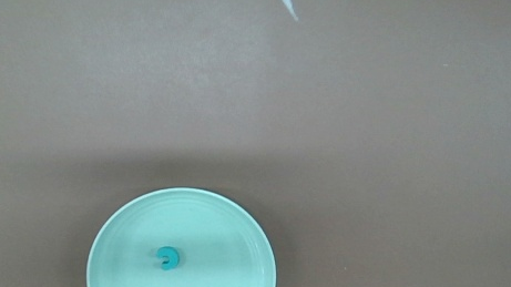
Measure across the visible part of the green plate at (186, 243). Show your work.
True size ≈ 19.5 cm
Opposite edges: (87, 276), (275, 276)
Size in the image = 275 - 87 = 188 px
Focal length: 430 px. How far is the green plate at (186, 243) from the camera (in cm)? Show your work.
Depth = focal length * true size / size in the image = 430 * 19.5 / 188 = 44.6 cm
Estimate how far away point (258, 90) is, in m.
0.432
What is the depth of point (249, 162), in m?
0.448
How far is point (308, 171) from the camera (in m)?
0.451
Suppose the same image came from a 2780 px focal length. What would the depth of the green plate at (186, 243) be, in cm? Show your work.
Depth = focal length * true size / size in the image = 2780 * 19.5 / 188 = 288.4 cm
